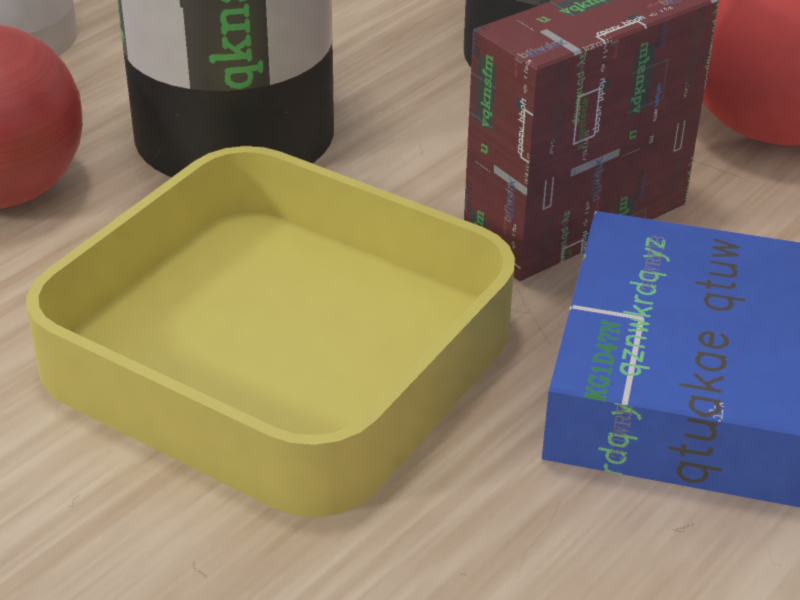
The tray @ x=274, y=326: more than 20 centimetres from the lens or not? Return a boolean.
True
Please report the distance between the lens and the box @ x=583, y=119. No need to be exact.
It's 46 centimetres away.
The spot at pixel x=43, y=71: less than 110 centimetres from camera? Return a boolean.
True
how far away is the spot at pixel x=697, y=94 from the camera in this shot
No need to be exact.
Around 49 centimetres.
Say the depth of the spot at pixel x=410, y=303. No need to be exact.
47 centimetres.
